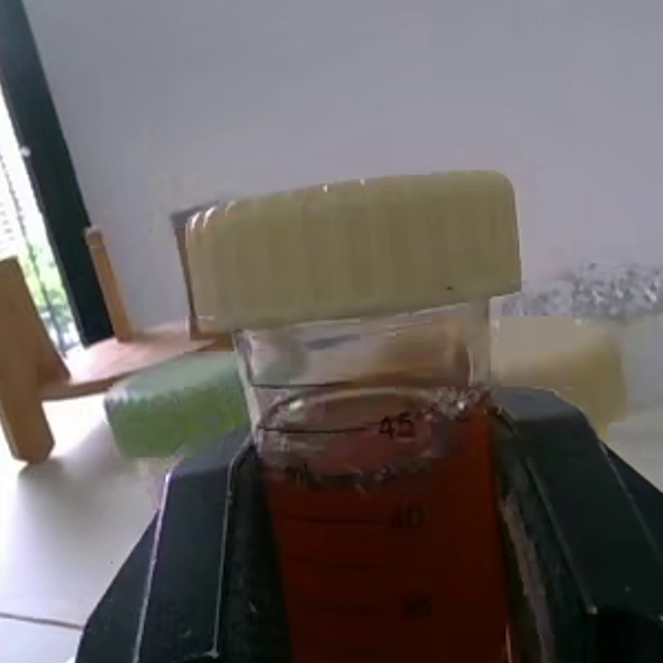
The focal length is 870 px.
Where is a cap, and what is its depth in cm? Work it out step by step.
Position in the image: (401, 244)
Edges: (188, 266), (518, 231)
Apparent size = √((518 - 188)² + (266 - 231)²) = 332 px
Physical size ≈ 3.2 cm
Distance = focal length · physical size / apparent size = 870 · 3.2 / 332 = 8.4 cm
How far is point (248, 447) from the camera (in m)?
0.091
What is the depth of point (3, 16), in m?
0.971
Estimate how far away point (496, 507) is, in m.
0.088
